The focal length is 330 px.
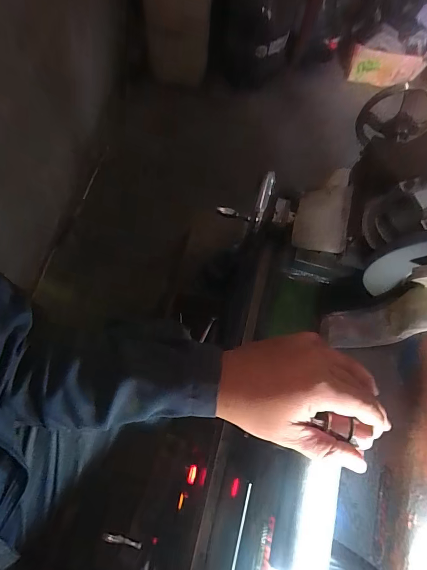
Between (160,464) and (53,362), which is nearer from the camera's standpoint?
(53,362)

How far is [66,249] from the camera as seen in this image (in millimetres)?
1191

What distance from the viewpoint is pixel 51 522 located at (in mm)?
682

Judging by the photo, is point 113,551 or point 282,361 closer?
point 282,361

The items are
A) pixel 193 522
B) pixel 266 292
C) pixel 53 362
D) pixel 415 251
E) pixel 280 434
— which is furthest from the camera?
pixel 193 522

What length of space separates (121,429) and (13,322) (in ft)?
1.974

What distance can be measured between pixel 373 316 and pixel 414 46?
134.0 centimetres

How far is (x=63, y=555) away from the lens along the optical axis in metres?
0.652

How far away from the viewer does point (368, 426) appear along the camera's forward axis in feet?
0.868

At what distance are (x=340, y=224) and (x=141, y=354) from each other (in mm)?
379

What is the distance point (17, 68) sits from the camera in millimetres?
952

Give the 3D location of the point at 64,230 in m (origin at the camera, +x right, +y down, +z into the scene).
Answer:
(-0.545, -0.191, 1.165)

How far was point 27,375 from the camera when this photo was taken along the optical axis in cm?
30.0

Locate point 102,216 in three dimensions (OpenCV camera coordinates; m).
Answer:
(-0.419, -0.250, 1.212)

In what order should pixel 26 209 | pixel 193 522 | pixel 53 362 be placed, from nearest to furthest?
pixel 53 362
pixel 193 522
pixel 26 209

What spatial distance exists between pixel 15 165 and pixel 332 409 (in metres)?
1.192

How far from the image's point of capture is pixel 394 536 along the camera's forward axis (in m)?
0.304

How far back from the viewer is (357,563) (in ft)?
1.209

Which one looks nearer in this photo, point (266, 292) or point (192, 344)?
point (192, 344)

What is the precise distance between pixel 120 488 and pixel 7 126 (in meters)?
1.108

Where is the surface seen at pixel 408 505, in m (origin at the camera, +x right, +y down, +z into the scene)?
(0.179, 0.205, 0.298)

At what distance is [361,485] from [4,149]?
125.6 cm

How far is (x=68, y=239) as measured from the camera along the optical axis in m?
1.181
